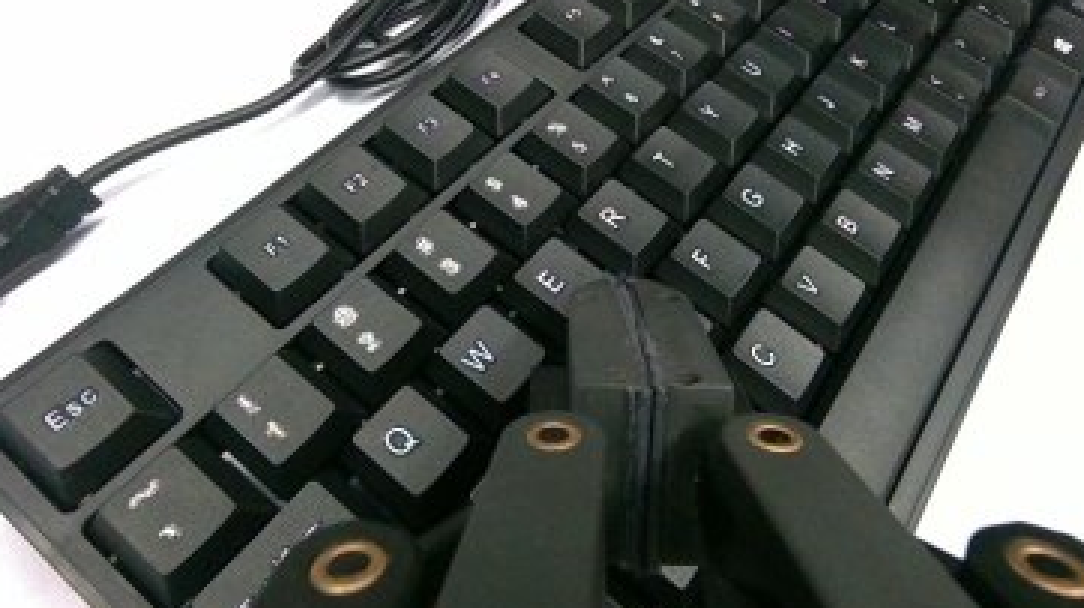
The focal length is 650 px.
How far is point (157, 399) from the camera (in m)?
0.10
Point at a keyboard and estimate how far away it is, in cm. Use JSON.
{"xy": [845, 88], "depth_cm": 15.1}
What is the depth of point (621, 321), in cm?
8.8
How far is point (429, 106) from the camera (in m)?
0.13
